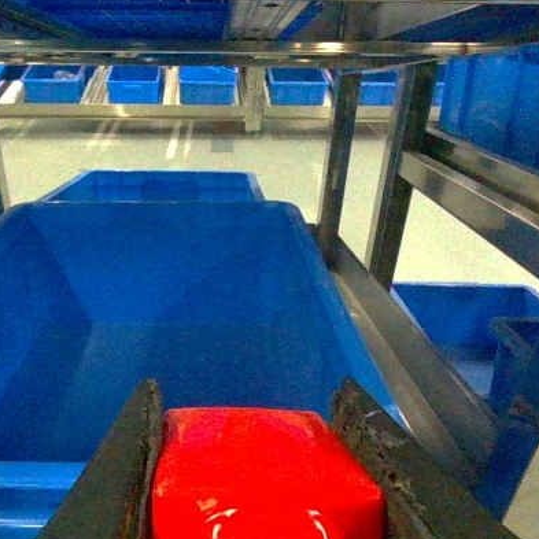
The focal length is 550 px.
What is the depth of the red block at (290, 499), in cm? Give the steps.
Physical span ~ 3.1 cm
Opposite edges: (151, 499), (383, 499)
Span in the image = 383 - 151 = 232 px
Depth = focal length * physical span / span in the image = 550 * 3.1 / 232 = 7.3 cm
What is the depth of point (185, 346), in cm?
66.1
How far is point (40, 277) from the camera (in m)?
0.660
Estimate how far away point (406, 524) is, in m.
0.069
